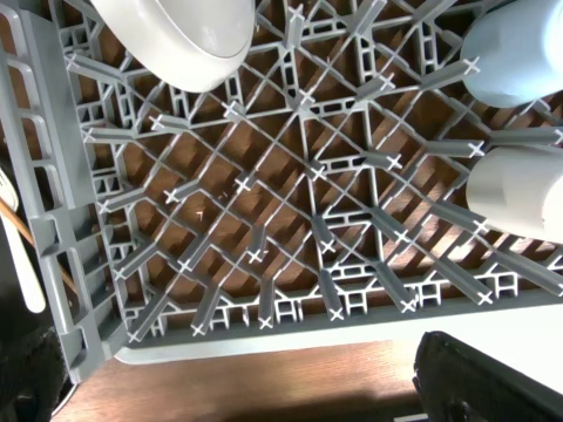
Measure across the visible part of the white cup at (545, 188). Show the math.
Actual size ≈ 6.5 cm
Edges: (537, 239), (553, 146)
Size in pixels = √((553 - 537)² + (239 - 146)²) = 94 px
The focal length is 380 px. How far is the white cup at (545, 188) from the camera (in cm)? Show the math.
Depth = focal length · actual size / size in pixels = 380 · 6.5 / 94 = 26.3 cm
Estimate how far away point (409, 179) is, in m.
0.336
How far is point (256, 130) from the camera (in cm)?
34.9
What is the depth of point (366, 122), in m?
0.331
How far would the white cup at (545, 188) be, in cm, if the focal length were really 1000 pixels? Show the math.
Depth = focal length · actual size / size in pixels = 1000 · 6.5 / 94 = 69.1 cm
